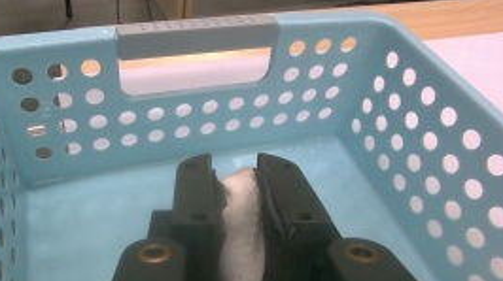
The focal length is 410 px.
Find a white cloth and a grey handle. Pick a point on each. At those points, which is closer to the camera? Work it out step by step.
White cloth: at (242, 249), depth ≈ 8.5 cm
Grey handle: at (197, 36), depth ≈ 19.5 cm
Comparison: 8.5 < 19.5
Answer: white cloth
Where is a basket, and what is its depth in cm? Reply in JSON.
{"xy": [458, 153], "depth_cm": 18.2}
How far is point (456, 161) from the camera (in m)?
0.184
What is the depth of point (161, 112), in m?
0.218
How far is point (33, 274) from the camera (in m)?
0.190
